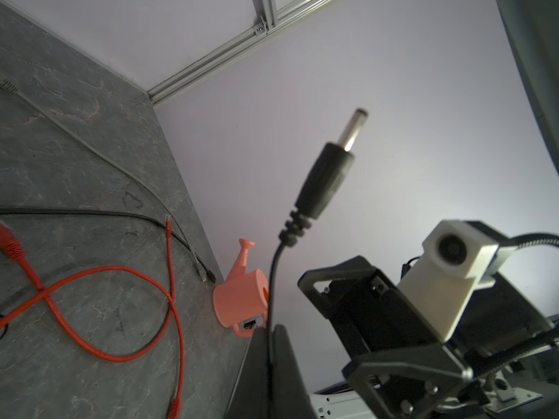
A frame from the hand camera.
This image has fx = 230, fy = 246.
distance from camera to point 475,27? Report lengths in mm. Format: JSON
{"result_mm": 645}
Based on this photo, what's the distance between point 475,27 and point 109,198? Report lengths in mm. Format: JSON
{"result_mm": 940}
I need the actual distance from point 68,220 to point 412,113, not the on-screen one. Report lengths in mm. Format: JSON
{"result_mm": 785}
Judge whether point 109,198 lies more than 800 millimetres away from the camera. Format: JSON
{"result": false}
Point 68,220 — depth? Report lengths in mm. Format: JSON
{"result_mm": 287}
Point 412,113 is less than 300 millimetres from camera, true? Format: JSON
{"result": false}
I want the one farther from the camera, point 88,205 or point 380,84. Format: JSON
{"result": "point 380,84"}
